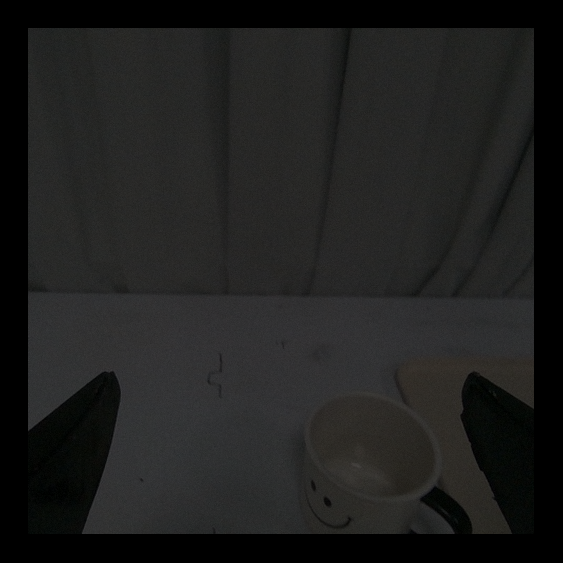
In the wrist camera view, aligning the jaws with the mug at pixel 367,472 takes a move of 102mm right and 261mm down.
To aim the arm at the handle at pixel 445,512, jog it 121mm right and 192mm down.
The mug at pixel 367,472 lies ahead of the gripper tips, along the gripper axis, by 164mm.
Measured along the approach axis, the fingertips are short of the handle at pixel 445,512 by 83mm.
